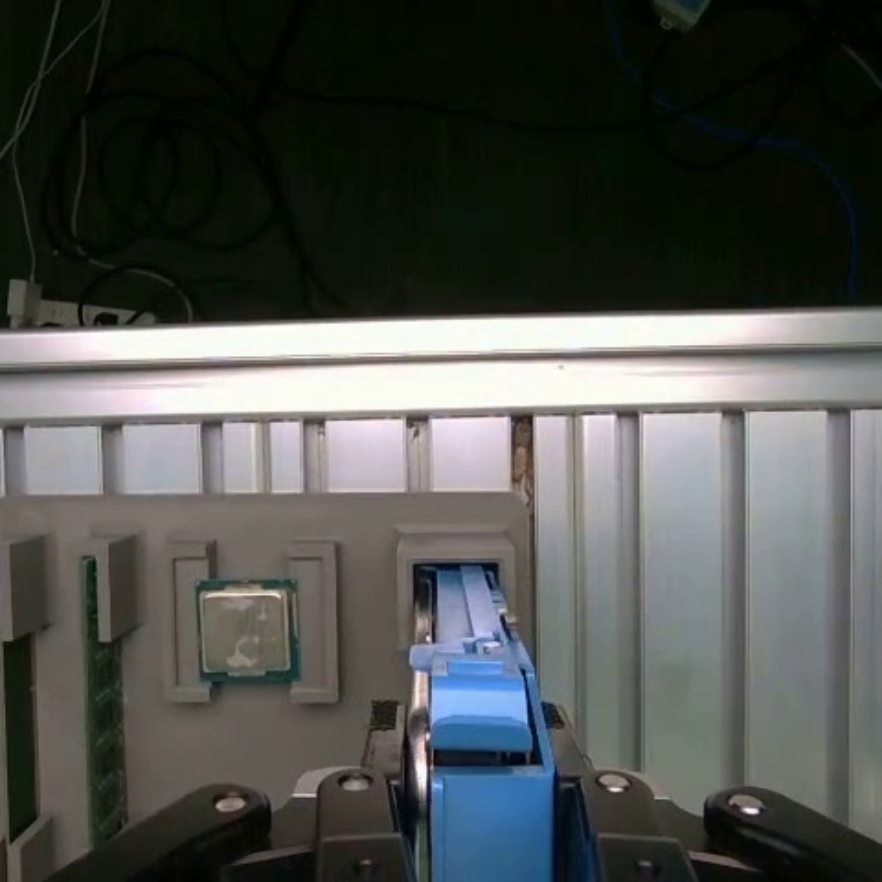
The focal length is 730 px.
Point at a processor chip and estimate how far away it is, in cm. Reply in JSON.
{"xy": [245, 616], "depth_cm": 26.2}
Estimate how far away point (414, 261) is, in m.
1.105
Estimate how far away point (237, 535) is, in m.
0.272
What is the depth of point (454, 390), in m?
0.279
